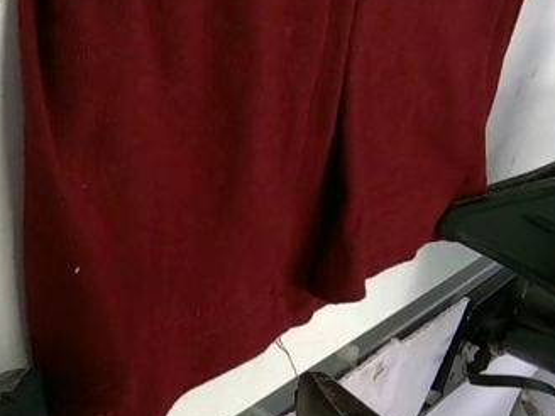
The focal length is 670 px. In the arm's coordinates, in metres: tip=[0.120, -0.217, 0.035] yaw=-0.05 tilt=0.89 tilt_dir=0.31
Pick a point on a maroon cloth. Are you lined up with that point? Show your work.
Maroon cloth: at (263, 73)
Spot straight below the gripper: (131, 364)
Error right in the picture ≈ 0.048 m
Error up in the picture ≈ 0.056 m
Picture right, in the arm's axes = (cos(yaw), sin(yaw)) = (cos(-0.05), sin(-0.05)) = (0.999, -0.050)
Picture up, in the arm's axes = (-sin(yaw), cos(yaw)) = (0.050, 0.999)
Move = error right × picture right + error up × picture up = 0.048 × (0.999, -0.050) + 0.056 × (0.050, 0.999) = (0.051, 0.054) m
Goal = tip + move = (0.120, -0.217) + (0.051, 0.054) = (0.171, -0.163) m
Length of the move = √(0.051² + 0.054²) = 0.074 m
Lined up (within 0.02 m)? 0.074 ≥ 0.02, so no
